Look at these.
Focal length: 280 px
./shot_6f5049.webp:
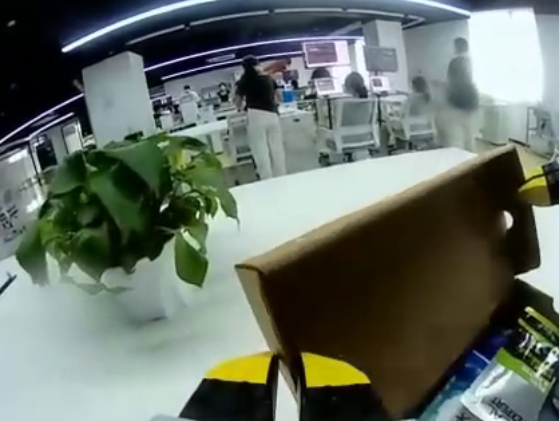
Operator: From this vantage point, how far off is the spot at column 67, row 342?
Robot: ~0.37 m
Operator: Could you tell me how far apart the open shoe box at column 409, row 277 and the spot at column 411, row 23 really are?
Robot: ~6.41 m
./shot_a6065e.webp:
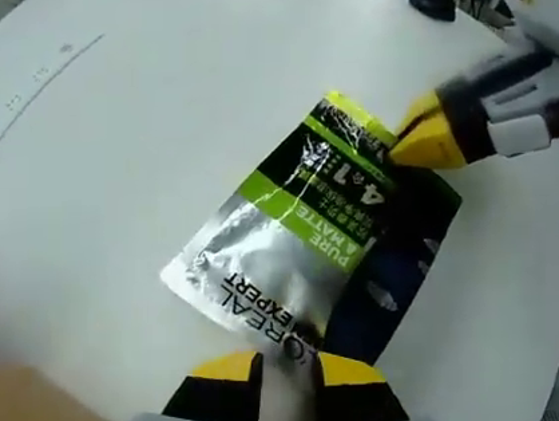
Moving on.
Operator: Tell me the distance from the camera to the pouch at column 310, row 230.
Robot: ~0.15 m
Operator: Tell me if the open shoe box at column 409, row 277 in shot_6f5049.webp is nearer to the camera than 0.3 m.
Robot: yes
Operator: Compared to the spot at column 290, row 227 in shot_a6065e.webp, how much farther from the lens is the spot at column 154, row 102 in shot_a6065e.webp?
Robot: ~0.03 m
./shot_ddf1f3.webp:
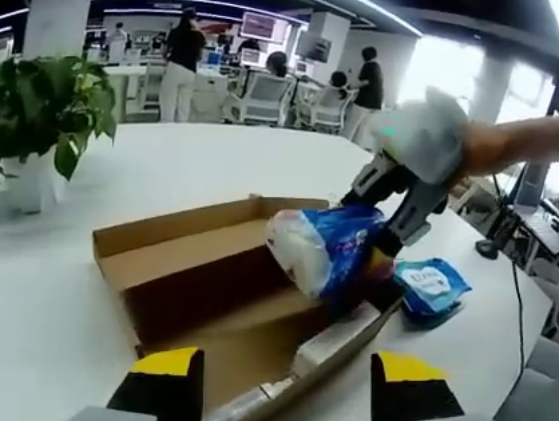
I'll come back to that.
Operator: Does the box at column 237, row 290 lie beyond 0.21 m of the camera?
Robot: yes
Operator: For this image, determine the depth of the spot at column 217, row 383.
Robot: ~0.25 m
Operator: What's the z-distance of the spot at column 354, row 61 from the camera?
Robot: ~5.19 m
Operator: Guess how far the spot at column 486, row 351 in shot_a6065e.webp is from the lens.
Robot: ~0.13 m
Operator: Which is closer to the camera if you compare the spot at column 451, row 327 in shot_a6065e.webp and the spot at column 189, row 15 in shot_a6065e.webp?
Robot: the spot at column 451, row 327 in shot_a6065e.webp
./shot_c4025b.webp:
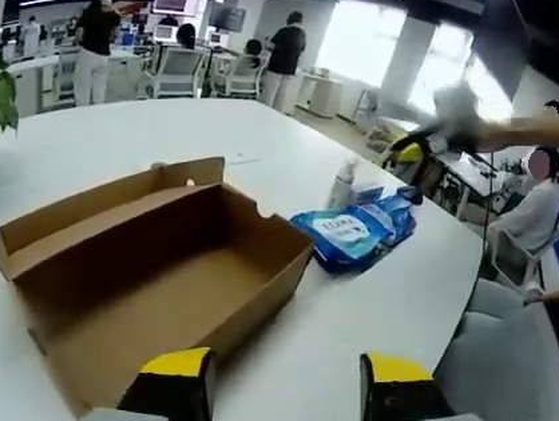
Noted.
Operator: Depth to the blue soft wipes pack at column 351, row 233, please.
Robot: ~0.45 m
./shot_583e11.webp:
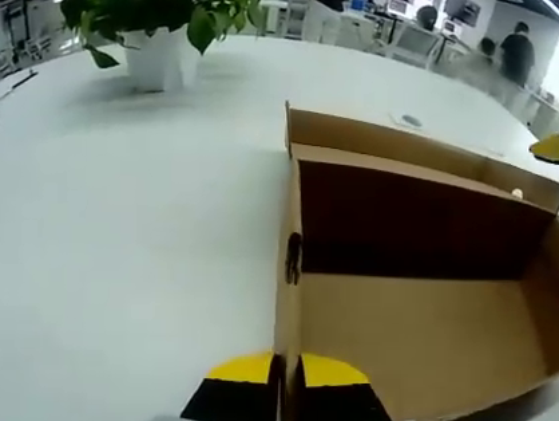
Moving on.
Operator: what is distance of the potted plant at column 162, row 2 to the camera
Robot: ~0.30 m
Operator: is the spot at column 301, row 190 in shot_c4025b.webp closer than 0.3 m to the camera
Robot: no
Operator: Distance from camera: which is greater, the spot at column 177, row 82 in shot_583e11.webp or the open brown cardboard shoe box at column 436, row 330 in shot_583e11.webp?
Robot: the spot at column 177, row 82 in shot_583e11.webp
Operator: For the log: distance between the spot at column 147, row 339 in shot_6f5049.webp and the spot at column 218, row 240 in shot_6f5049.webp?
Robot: ~0.30 m
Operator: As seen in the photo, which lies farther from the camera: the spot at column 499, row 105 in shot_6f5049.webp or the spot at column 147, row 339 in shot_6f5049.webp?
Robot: the spot at column 499, row 105 in shot_6f5049.webp
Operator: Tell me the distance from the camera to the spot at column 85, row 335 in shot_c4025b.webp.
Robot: ~0.22 m
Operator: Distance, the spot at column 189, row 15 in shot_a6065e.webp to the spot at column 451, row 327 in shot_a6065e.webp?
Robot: ~0.35 m
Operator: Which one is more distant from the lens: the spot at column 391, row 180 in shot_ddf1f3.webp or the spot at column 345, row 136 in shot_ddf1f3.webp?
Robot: the spot at column 345, row 136 in shot_ddf1f3.webp
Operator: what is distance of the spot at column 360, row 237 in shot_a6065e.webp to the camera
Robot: ~0.15 m
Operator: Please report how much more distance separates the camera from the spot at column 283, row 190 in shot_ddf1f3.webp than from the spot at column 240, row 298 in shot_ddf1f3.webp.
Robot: ~0.32 m
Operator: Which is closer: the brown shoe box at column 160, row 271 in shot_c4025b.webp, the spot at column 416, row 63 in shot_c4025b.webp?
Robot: the brown shoe box at column 160, row 271 in shot_c4025b.webp
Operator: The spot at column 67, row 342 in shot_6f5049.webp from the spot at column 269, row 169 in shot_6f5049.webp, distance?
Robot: ~2.48 m
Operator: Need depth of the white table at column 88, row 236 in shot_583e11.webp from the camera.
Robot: ~0.23 m
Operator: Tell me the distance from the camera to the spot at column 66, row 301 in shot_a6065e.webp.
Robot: ~0.13 m
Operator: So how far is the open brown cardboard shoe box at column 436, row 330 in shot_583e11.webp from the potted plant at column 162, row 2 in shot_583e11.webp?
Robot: ~0.51 m
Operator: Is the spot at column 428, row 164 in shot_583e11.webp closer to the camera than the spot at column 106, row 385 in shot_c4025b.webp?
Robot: no
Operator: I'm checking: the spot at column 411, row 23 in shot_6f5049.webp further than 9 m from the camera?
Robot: no
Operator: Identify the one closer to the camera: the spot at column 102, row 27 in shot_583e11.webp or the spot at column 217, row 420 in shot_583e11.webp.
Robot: the spot at column 217, row 420 in shot_583e11.webp
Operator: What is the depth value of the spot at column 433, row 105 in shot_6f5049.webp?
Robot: ~2.59 m
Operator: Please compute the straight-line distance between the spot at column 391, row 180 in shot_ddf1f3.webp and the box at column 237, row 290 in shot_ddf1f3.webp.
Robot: ~0.22 m
